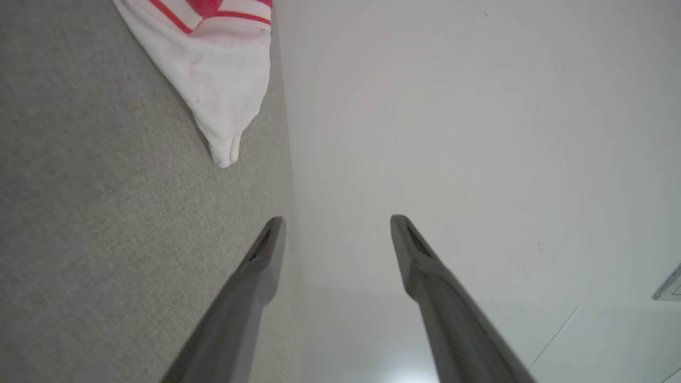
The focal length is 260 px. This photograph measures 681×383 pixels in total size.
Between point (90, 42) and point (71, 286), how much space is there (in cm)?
10.6

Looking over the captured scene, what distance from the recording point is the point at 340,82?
499mm

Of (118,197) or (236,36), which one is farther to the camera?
(236,36)

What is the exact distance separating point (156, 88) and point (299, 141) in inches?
17.30

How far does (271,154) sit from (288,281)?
20.8cm

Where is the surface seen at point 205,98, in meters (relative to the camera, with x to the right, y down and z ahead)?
(-0.082, -0.052, 0.162)

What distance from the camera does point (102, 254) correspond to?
0.400 feet

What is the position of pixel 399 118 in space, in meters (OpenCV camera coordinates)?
(0.119, -0.126, 0.521)

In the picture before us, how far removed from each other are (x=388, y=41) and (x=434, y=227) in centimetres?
44.2

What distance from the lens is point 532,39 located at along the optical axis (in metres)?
0.410

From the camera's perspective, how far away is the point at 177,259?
0.167 m

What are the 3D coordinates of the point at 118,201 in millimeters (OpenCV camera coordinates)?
(-107, 9, 127)

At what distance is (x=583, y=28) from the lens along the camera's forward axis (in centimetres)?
39.1

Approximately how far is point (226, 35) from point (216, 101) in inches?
1.70

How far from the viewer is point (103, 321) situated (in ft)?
0.412

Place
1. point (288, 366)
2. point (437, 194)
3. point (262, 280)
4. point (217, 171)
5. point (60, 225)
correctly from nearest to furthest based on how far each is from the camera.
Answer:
point (262, 280) → point (60, 225) → point (217, 171) → point (288, 366) → point (437, 194)

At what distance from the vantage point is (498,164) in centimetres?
54.4

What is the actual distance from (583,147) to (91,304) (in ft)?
2.335

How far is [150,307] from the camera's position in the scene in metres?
0.151

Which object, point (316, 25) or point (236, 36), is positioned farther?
point (316, 25)

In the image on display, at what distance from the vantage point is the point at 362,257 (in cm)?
75.7

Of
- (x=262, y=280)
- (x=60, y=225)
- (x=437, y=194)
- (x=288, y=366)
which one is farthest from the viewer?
(x=437, y=194)
